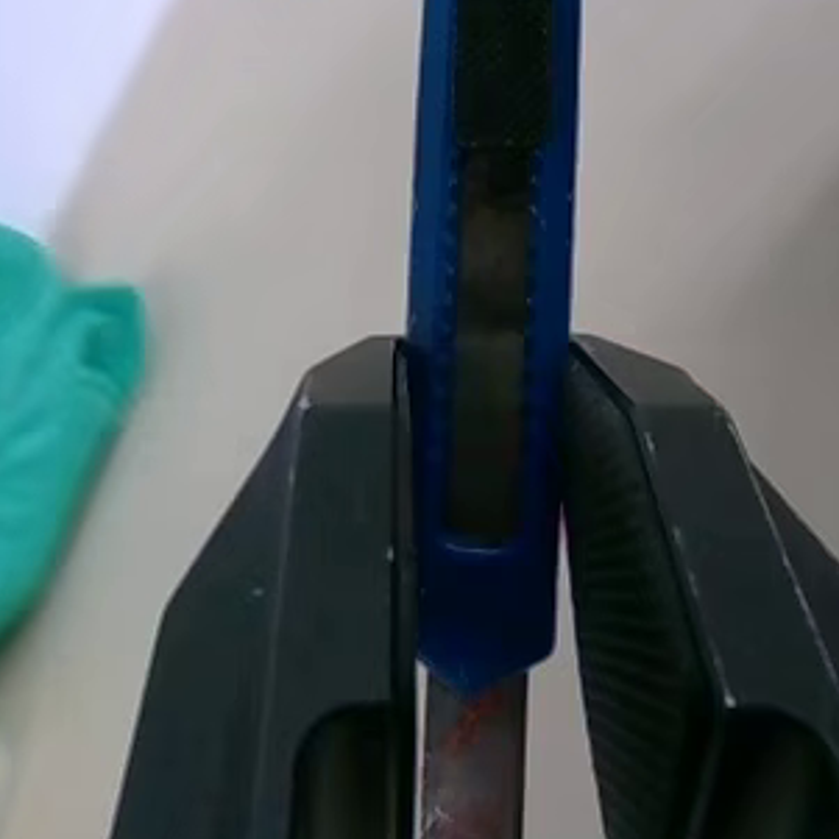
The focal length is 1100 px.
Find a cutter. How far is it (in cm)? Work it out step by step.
Location: (497, 104)
Edges: (411, 272), (570, 279)
Size in pixels = sqrt((570 - 411)^2 + (279 - 272)^2) = 159 px
Physical size ≈ 1.3 cm
Depth = focal length * physical size / size in pixels = 1100 * 1.3 / 159 = 9.0 cm
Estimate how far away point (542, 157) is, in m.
0.089
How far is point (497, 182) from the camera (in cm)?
9.0
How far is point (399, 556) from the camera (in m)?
0.065
